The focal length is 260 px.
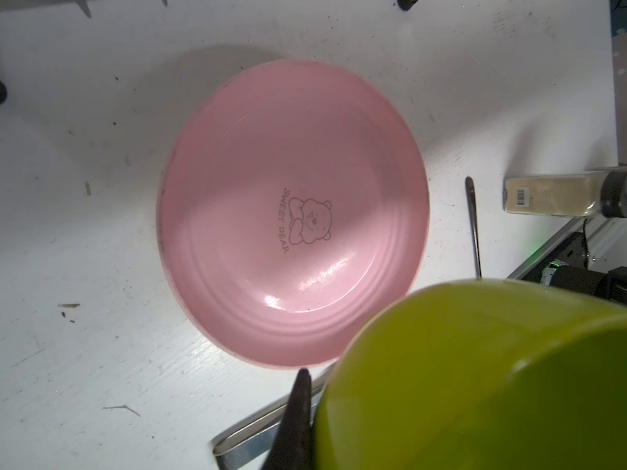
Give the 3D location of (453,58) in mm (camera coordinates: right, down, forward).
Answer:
(148, -173, 268)

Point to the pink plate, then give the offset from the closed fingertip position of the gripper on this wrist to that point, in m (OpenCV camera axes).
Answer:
(291,212), offset (-0.019, -0.065, 0.106)

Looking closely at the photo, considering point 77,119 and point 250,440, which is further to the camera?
point 250,440

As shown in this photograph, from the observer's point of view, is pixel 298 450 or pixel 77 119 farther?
pixel 77 119

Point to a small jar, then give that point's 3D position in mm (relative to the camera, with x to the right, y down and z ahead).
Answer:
[560, 194], at (267, -41, 273)

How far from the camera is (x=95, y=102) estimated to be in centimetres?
17.0

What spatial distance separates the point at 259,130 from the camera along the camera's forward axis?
0.590 feet

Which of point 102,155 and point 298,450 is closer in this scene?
point 298,450

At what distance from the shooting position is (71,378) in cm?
18.6

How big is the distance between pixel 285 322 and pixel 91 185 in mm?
157

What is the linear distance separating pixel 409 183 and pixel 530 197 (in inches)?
7.56

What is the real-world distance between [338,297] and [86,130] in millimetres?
205

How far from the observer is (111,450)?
0.202 m

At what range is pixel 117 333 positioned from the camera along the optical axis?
192 mm

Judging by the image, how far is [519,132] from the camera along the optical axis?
32.1 cm

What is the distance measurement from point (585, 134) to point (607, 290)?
0.736ft

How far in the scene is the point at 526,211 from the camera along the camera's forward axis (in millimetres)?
306

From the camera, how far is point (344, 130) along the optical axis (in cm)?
20.8

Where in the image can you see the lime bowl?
(511,378)

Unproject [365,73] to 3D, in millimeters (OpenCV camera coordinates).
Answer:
(47, -136, 233)
